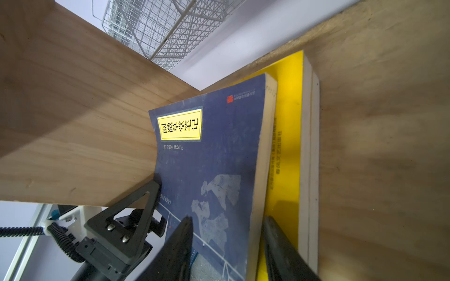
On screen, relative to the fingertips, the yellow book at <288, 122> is higher.
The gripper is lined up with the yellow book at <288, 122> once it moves 4.1cm to the right and 4.8cm up.
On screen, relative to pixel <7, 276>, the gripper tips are higher.
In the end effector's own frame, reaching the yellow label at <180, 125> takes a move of 5.3cm to the left, 1.5cm up and 10.7cm forward.
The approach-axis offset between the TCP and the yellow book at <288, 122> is 3.4cm.
